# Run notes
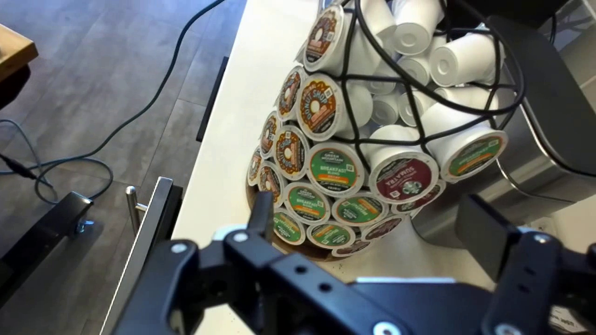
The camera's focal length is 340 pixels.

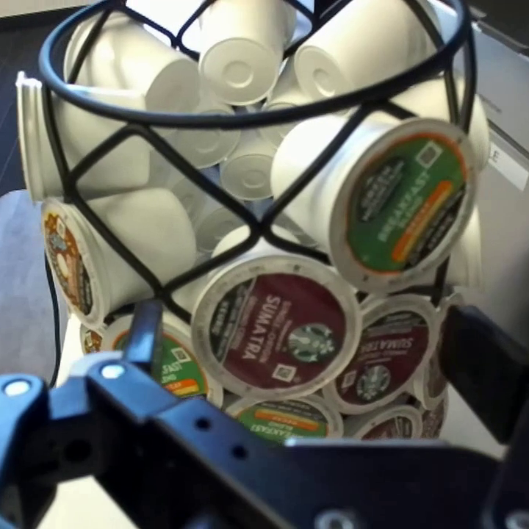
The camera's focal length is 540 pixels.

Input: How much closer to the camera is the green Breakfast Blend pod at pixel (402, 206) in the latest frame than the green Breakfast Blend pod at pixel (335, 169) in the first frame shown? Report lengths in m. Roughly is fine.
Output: 0.13 m
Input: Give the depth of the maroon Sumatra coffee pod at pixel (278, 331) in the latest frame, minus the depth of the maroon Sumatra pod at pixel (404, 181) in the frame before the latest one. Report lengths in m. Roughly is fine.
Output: -0.09 m
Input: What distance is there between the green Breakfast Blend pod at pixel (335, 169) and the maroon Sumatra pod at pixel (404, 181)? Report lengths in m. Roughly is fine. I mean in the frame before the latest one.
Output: 0.05 m
